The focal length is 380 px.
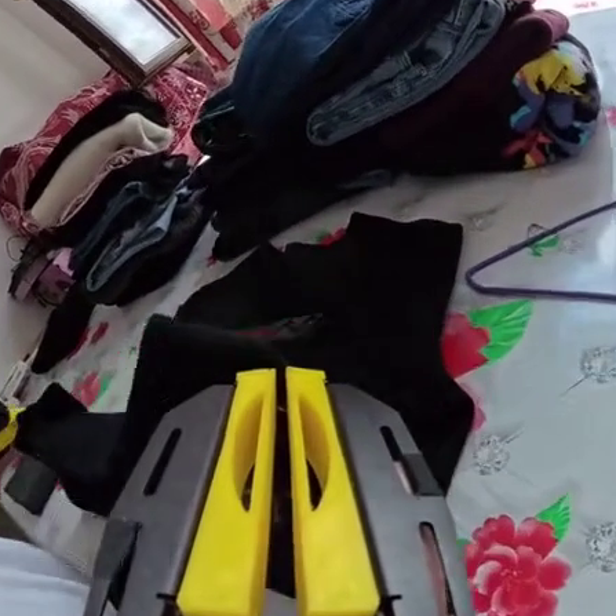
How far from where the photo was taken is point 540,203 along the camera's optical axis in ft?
1.38

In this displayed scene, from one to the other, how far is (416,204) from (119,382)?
0.67 meters

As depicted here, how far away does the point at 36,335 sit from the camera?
1441 millimetres

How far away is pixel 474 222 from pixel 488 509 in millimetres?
339

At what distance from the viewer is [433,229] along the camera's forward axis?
0.48 meters

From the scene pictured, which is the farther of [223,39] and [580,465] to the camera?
[223,39]

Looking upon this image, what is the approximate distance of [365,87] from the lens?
49.1 centimetres

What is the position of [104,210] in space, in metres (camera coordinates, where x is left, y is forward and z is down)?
(0.481, 0.842, -0.252)

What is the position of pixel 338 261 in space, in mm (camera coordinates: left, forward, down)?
(-44, 559, -68)

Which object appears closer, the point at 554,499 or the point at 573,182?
the point at 554,499

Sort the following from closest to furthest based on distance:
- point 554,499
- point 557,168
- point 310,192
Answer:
point 554,499
point 557,168
point 310,192

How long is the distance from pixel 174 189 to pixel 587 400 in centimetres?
90.2

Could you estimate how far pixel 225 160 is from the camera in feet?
2.24

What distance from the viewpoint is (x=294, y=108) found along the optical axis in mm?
522

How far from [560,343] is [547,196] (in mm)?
214

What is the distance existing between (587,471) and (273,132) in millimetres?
561

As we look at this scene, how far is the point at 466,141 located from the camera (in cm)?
49.1

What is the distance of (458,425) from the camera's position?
30.4 centimetres

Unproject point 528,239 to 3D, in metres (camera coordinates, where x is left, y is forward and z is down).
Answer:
(-0.245, 0.398, -0.083)

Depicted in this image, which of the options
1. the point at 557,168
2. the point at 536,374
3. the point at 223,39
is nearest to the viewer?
the point at 536,374

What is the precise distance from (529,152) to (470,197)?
0.334 feet

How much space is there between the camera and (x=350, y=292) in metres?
0.50
